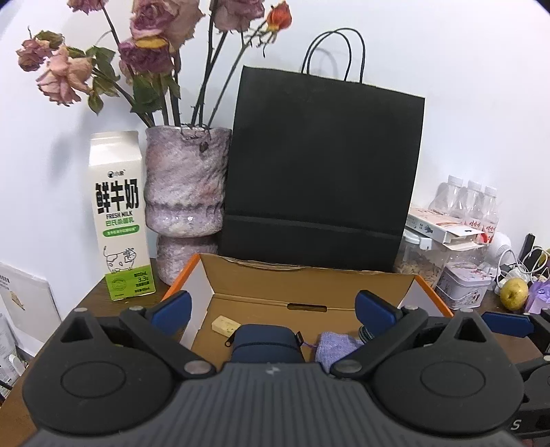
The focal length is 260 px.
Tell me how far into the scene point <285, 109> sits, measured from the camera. Approx. 294 mm.
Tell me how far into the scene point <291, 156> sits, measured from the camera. Approx. 312 mm.
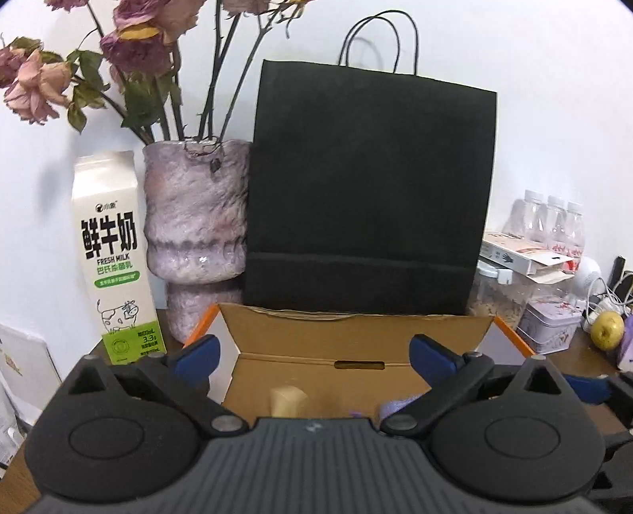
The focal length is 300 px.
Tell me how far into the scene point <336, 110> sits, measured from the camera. Approx. 259 mm.
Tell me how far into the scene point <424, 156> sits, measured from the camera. Approx. 268 mm.
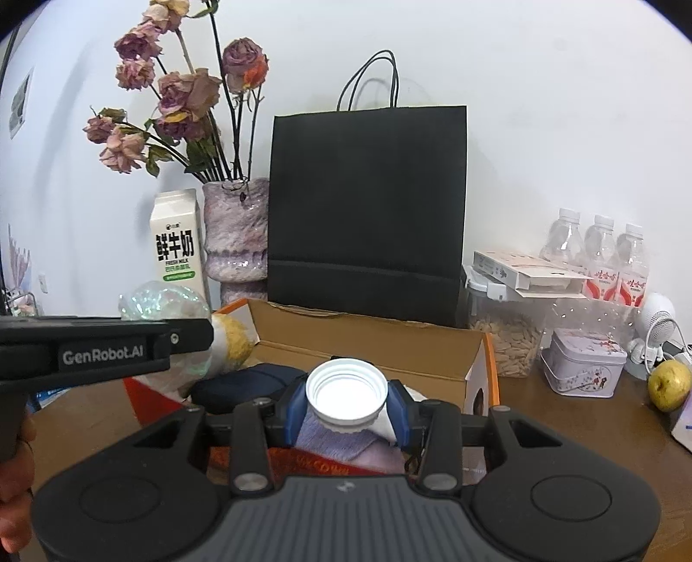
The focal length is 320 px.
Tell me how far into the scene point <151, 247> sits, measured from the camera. Approx. 638 mm.
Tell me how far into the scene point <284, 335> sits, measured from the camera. Approx. 439 mm.
